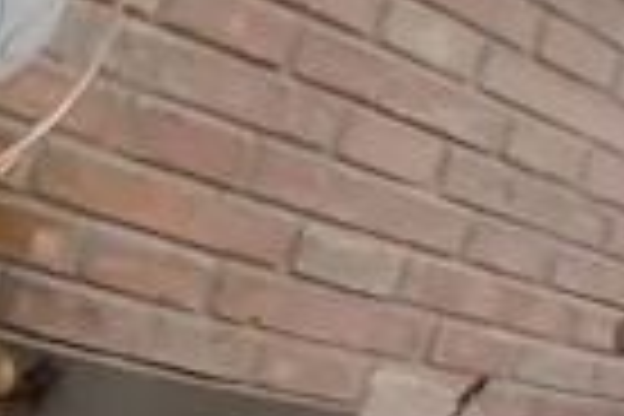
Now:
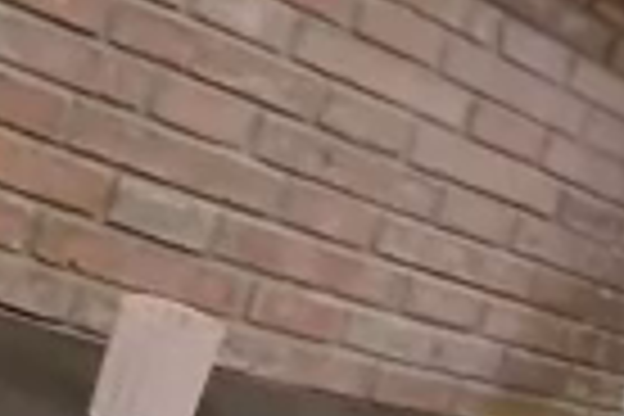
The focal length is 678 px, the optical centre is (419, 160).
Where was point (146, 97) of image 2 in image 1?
[333, 135]
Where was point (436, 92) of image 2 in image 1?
[609, 117]
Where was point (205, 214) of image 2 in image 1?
[392, 258]
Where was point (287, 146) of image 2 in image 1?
[472, 182]
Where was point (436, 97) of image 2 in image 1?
[609, 122]
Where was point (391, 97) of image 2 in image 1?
[569, 125]
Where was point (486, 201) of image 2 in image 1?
out of view
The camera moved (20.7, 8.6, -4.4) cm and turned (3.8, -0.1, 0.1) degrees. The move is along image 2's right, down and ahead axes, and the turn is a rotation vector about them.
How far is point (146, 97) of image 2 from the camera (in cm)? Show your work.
Match in image 1: (333, 135)
Lens distortion: too large to triangulate
Depth by eye ≈ 68.9 cm
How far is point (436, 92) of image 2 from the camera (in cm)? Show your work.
Match in image 1: (609, 117)
Lens distortion: small
With the camera's turn undone = (609, 117) rotated by (-3.8, 0.1, -0.1) degrees = (610, 162)
Shift in x = 610 − 436 = 174 px
Pixels from centre = 610 − 419 = 191 px
Depth = (focal length × move right − pixels from centre × move ahead) / shift = (678 × 20.7 − 191 × (-4.4)) / 174 = (14034.6 − (-840.4)) / 174 = 14875 / 174 = 85.5 cm
